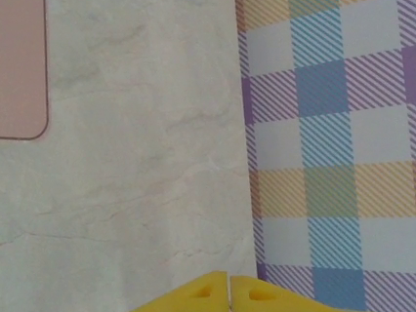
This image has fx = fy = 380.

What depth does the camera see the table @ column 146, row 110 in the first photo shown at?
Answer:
45.3 centimetres
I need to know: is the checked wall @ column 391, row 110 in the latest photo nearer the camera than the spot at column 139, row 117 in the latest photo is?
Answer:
No
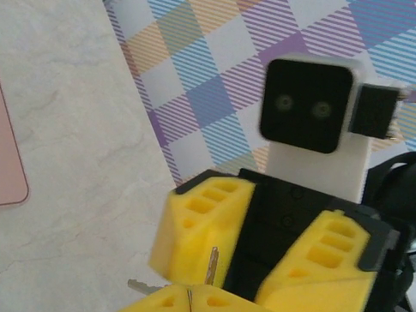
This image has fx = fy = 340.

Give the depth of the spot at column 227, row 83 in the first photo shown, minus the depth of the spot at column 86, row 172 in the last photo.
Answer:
12.5 centimetres
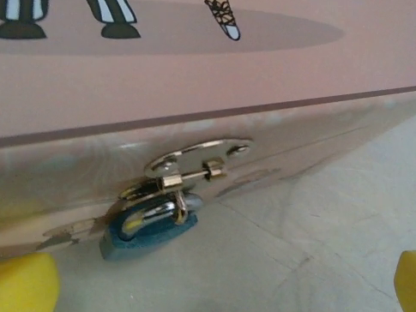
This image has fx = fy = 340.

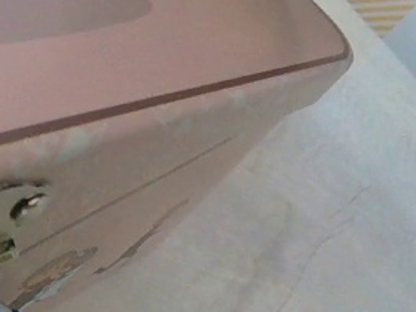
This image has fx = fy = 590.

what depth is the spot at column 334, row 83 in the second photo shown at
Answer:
15.7 centimetres
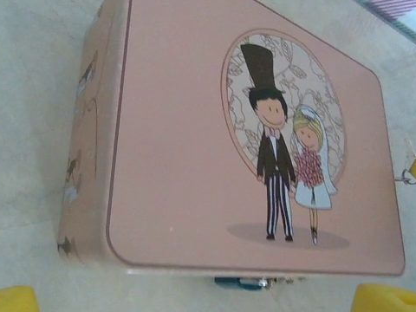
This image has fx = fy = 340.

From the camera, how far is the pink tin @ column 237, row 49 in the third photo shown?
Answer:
6.6 centimetres
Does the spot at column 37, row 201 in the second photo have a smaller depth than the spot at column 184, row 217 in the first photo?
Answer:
Yes
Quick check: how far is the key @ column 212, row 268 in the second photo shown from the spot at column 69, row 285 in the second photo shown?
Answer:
32.9 centimetres
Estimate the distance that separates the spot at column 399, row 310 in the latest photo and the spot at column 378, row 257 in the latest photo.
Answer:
19.0 centimetres
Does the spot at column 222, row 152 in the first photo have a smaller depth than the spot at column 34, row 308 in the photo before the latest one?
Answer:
No
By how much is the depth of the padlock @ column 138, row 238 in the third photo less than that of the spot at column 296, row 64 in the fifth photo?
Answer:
15.2 centimetres
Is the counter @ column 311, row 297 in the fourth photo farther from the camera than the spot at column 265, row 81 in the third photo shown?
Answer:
Yes
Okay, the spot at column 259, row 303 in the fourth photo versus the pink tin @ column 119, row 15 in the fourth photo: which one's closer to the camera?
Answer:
The pink tin @ column 119, row 15 in the fourth photo
